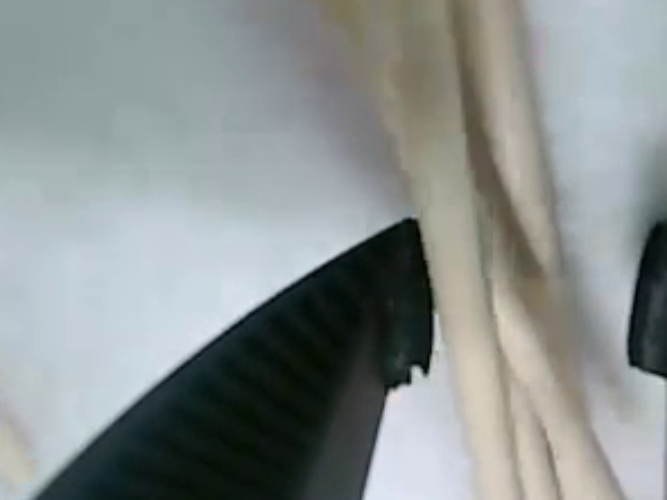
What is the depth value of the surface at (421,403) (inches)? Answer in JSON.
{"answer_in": 5.8}
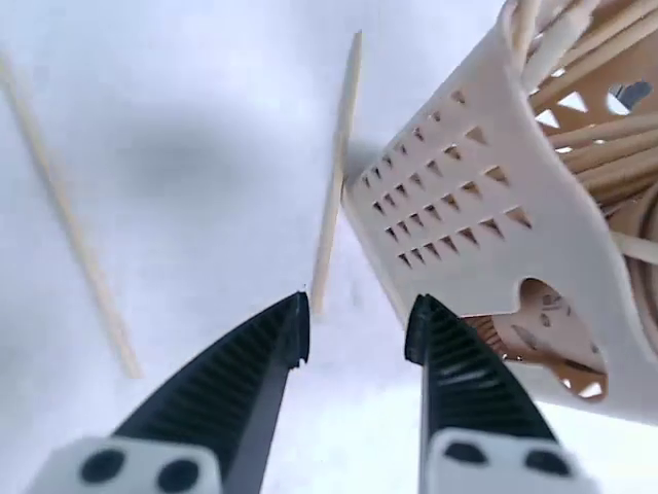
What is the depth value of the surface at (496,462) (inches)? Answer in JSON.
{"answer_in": 2.9}
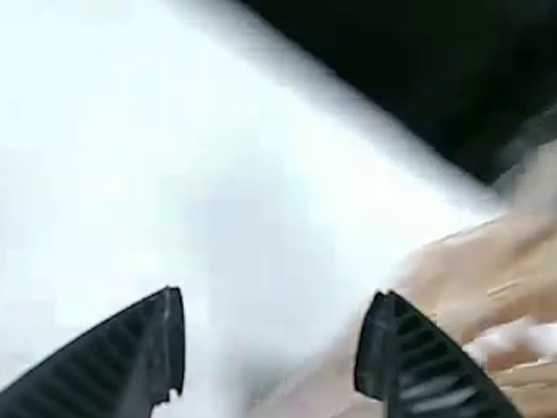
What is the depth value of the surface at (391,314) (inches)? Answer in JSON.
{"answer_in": 5.1}
